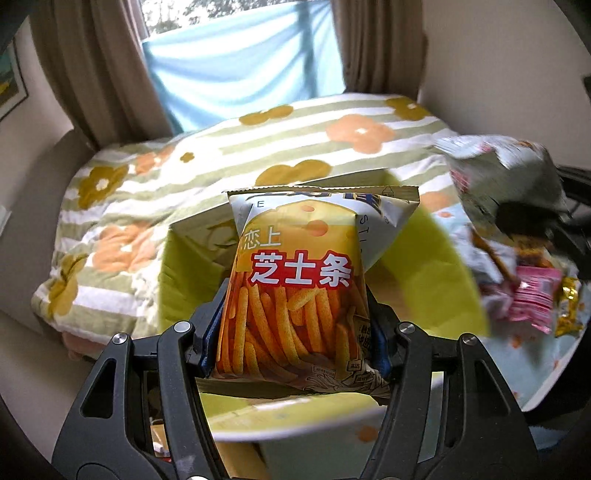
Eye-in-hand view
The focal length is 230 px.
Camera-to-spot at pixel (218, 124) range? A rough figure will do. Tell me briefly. Its depth is about 102 centimetres.
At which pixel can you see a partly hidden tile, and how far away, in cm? I can't spot any partly hidden tile.
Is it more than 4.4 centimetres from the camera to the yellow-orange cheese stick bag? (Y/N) Y
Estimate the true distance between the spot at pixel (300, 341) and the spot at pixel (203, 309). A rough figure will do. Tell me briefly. Roughly 4 centimetres.
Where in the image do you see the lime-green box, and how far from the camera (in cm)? (425, 259), 26 centimetres
